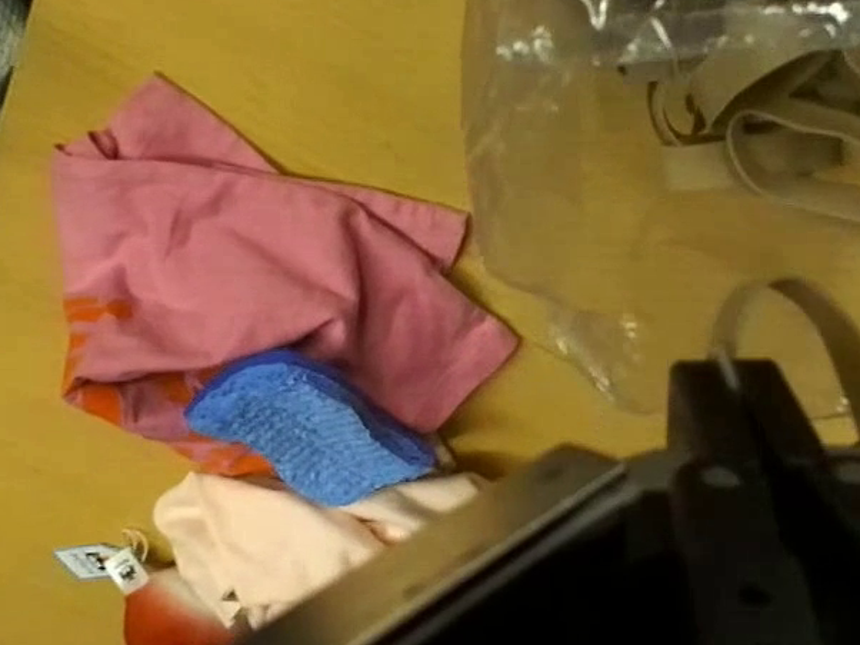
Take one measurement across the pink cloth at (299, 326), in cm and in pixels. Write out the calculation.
Physical size ≈ 21.2 cm
Edges: (57, 217), (463, 400)
Size in the image = sqrt((463 - 57)^2 + (400 - 217)^2) = 445 px
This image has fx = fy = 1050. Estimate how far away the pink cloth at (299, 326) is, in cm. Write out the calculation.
Distance = focal length * physical size / size in the image = 1050 * 21.2 / 445 = 50.0 cm
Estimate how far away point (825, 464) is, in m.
0.128
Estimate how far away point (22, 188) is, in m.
0.508
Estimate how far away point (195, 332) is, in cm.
47.4
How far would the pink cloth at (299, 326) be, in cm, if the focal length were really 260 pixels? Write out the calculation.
Distance = focal length * physical size / size in the image = 260 * 21.2 / 445 = 12.4 cm
